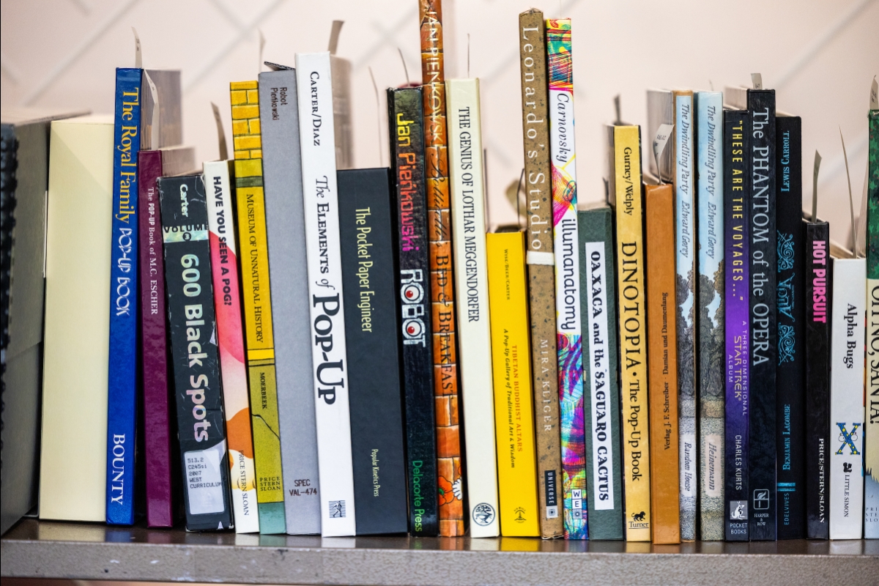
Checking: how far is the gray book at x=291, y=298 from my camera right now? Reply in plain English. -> 674 mm from the camera.
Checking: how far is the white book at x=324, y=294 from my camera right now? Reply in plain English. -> 669 mm from the camera.
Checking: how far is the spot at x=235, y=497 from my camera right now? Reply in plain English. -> 690 mm from the camera.
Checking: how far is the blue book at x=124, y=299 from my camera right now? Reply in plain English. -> 684 mm from the camera.
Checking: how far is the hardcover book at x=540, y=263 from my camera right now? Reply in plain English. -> 667 mm from the camera.
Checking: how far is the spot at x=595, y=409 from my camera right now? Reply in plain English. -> 674 mm from the camera.
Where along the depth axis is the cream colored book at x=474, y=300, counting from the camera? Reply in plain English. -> 671 mm or so.
